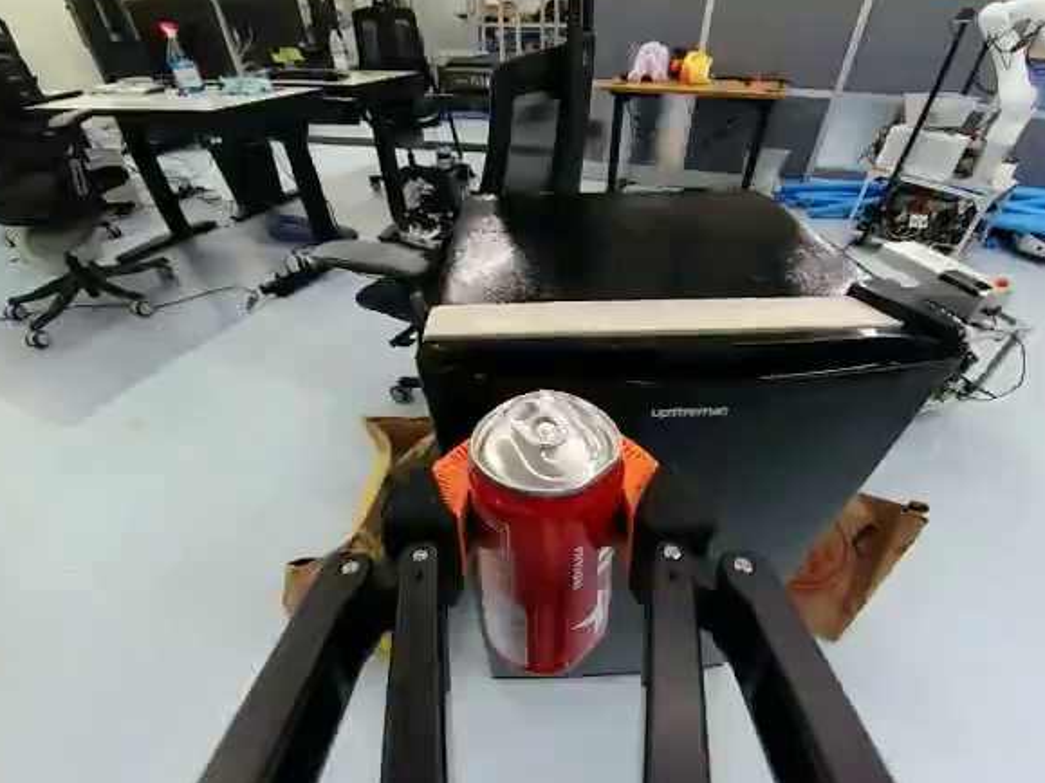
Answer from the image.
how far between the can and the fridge 35.6 cm
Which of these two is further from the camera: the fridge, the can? the fridge
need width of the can 4.8 cm
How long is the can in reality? 11.8 cm
